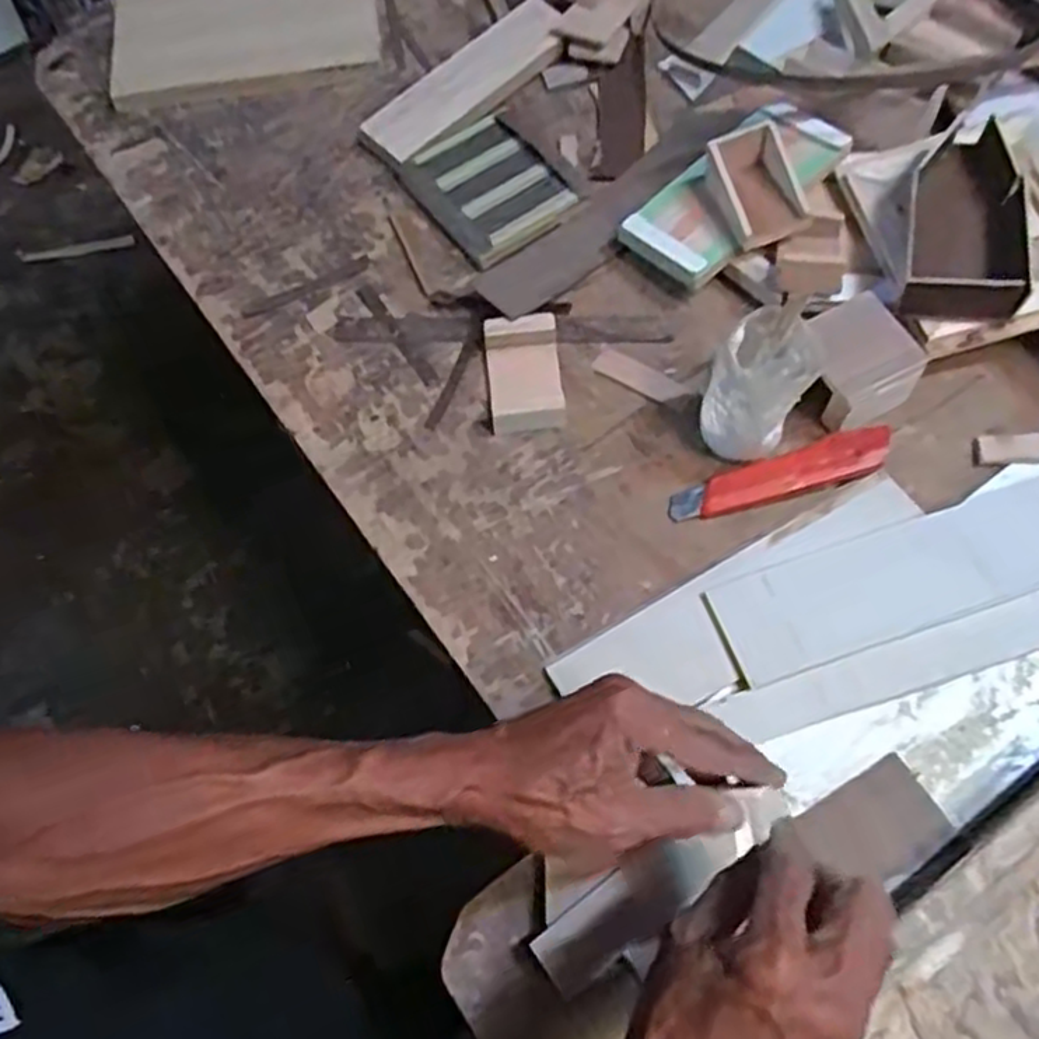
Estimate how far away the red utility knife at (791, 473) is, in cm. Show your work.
Opposite edges: (668, 506), (889, 442)
Physical size parallel to the image plane ≈ 15.3 cm
Apparent size = sqrt((889 - 668)^2 + (506 - 442)^2) = 230 px
Focal length ≈ 870 px
Distance = focal length * physical size / apparent size = 870 * 15.3 / 230 = 57.9 cm
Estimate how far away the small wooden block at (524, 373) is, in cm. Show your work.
Opposite edges: (517, 319), (530, 431)
Physical size parallel to the image plane ≈ 8.1 cm
Apparent size = sqrt((530 - 517)^2 + (431 - 319)^2) = 113 px
Distance = focal length * physical size / apparent size = 870 * 8.1 / 113 = 62.4 cm
